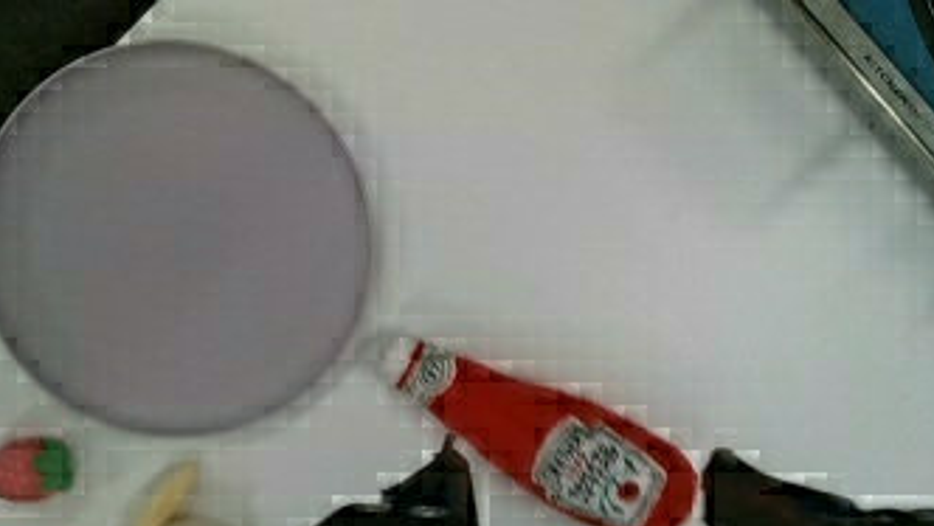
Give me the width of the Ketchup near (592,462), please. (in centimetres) 5.8 cm
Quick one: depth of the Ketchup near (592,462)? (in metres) 0.519 m
